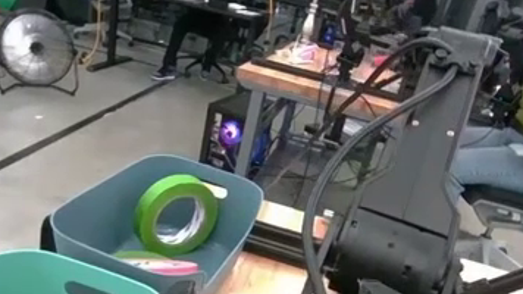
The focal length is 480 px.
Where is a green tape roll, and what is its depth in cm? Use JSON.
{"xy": [179, 185], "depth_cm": 63.6}
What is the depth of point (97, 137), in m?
3.053
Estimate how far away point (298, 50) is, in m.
2.230
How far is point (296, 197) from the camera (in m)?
2.433
